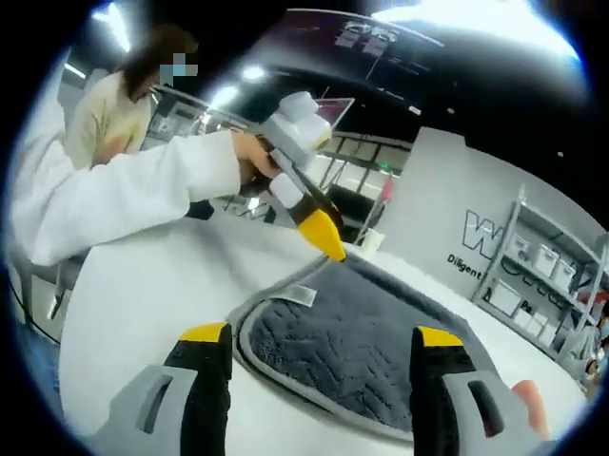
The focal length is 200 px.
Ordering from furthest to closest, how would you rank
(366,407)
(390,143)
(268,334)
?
1. (390,143)
2. (268,334)
3. (366,407)

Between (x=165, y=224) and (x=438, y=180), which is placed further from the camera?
(x=438, y=180)

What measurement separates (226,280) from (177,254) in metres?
0.066

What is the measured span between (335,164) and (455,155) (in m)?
2.710

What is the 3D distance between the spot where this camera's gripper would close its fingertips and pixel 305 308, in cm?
5.6

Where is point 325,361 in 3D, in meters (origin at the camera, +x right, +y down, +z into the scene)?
(0.007, 0.090, 0.127)

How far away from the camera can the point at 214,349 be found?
0.069 meters

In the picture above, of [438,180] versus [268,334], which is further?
[438,180]

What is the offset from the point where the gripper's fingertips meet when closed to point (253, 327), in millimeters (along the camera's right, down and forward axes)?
(-59, 13, 10)

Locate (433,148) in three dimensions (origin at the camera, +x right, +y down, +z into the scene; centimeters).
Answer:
(169.7, -129.2, 236.2)

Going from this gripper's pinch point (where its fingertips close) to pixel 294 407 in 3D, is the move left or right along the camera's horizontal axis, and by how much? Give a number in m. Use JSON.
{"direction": "left", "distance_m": 0.025}

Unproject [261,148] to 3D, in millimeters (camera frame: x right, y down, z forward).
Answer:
(-61, -99, 203)

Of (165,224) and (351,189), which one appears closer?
(165,224)

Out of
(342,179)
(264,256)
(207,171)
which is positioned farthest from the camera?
(342,179)

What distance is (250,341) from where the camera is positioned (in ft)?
0.406

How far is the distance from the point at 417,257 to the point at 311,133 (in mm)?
2673

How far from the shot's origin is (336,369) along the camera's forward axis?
0.407 ft

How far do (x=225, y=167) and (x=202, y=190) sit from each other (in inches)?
1.46

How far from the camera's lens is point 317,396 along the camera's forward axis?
96 mm

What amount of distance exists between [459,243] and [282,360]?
2753mm

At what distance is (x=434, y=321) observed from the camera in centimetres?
28.9

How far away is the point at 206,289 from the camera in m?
0.160

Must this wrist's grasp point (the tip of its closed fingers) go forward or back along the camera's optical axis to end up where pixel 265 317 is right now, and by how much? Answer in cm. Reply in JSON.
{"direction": "forward", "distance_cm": 2.3}

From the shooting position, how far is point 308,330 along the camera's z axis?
0.153m

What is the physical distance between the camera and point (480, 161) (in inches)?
77.01

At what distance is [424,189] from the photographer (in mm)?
2441

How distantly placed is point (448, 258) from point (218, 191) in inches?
107.77
